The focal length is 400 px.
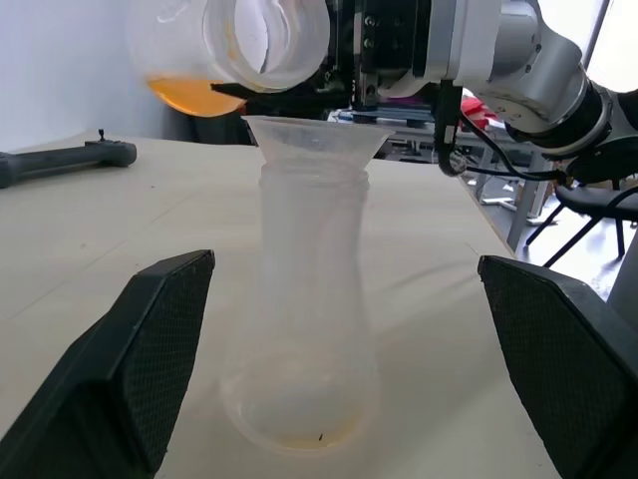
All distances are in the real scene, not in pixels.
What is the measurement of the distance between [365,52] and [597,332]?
0.528ft

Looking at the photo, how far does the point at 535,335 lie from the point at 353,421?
159 mm

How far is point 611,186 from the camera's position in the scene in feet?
1.153

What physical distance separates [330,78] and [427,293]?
8.44 inches

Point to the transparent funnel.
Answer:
(316, 137)

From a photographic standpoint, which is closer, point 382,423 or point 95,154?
point 382,423

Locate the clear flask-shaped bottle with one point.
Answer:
[300,329]

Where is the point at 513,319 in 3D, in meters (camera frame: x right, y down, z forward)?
(0.042, 0.017, 0.085)

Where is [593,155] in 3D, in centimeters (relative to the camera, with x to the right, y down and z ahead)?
(21.7, -6.8, 31.0)

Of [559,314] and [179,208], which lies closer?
[559,314]

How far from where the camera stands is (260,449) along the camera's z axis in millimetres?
190

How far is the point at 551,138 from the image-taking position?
0.300 m

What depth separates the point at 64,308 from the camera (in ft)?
0.924

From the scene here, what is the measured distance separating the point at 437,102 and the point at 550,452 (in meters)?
0.209

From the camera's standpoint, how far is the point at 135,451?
6.2 cm

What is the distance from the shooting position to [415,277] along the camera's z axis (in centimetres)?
36.7

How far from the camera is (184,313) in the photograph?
0.261 ft

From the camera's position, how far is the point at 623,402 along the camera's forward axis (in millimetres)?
58

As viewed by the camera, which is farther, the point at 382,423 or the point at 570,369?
the point at 382,423
